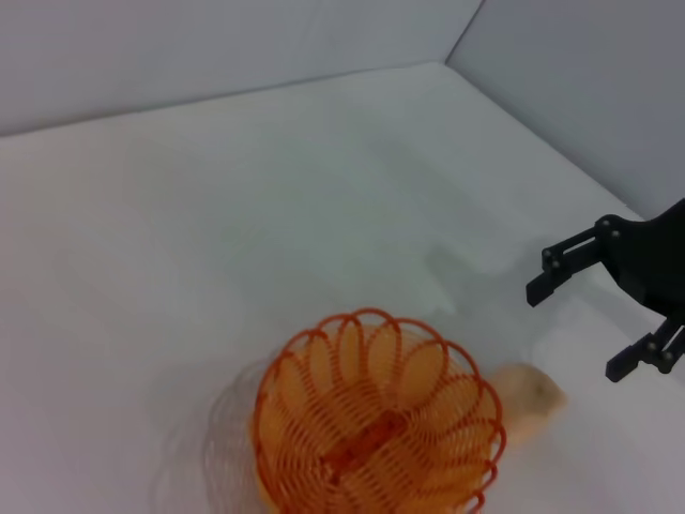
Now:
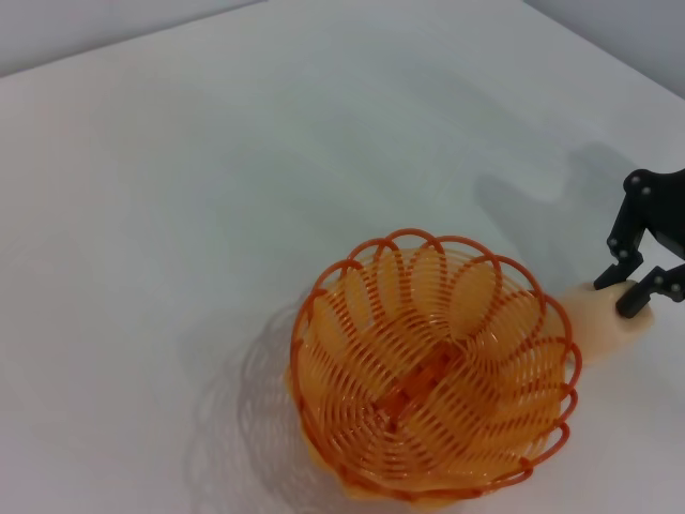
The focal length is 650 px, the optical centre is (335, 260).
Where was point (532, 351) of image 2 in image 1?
[466, 429]
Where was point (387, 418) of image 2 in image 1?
[332, 471]
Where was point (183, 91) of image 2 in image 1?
[192, 160]
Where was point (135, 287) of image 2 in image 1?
[128, 329]
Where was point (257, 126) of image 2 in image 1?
[253, 199]
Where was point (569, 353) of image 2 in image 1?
[497, 434]
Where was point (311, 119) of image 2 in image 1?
[302, 198]
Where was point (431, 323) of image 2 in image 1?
[382, 393]
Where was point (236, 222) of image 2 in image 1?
[223, 282]
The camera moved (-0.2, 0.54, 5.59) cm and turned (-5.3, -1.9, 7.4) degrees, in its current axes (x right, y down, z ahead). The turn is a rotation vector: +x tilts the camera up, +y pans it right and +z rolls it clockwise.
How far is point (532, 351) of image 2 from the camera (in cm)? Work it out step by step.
Match in image 1: (466, 429)
Lens distortion: small
Without the rotation = (466, 429) rotated by (5.3, 1.9, -7.4) degrees = (503, 348)
Parallax in x = 503 - 532 = -29 px
Pixels from centre = 503 - 335 = 168 px
Depth = (focal length × move right - pixels from centre × move ahead) / parallax = (650 × (-0.2) - 168 × 5.59) / (-29) = (-130 - 939.12) / (-29) = -1069.12 / (-29) = 36.9 cm
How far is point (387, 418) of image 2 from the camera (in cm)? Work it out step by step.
Match in image 1: (332, 471)
Lens distortion: small
Without the rotation = (332, 471) rotated by (5.3, 1.9, -7.4) degrees = (376, 404)
Parallax in y = 404 - 418 = -14 px
Pixels from centre = 404 - 260 = 144 px
Depth = (focal length × move down - pixels from centre × move ahead) / parallax = (650 × 0.54 - 144 × 5.59) / (-14) = (351 - 804.96) / (-14) = -453.96 / (-14) = 32.4 cm
